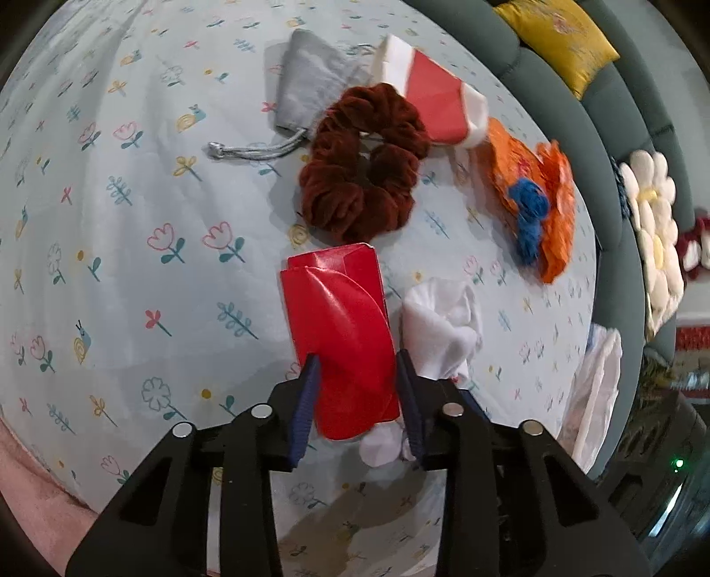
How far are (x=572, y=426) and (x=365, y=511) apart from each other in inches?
12.01

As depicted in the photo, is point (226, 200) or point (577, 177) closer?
point (226, 200)

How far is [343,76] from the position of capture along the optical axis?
5.38 inches

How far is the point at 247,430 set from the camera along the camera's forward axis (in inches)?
2.65

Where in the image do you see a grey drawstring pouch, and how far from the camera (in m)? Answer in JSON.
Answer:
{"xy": [306, 84], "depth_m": 0.132}

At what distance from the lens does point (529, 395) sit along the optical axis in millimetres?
214

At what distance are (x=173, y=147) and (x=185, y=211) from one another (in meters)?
0.042

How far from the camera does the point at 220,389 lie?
116 millimetres

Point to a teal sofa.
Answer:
(577,102)

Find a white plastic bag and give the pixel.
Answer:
(595, 386)

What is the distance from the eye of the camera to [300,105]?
134mm

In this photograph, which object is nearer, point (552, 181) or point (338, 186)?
point (338, 186)

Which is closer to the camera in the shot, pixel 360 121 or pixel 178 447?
pixel 178 447

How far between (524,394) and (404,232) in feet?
0.630

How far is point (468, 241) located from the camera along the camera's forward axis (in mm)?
188

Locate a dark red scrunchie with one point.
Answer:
(364, 160)

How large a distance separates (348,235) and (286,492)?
0.495ft

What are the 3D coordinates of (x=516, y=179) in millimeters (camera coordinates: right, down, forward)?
(132, -90, 184)

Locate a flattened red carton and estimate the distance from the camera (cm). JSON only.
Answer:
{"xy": [342, 337], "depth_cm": 12.5}

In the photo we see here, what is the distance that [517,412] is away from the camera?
0.672 ft

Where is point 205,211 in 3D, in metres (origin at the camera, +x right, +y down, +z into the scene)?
(-0.076, -0.039, 0.119)

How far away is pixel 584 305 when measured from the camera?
11.02 inches
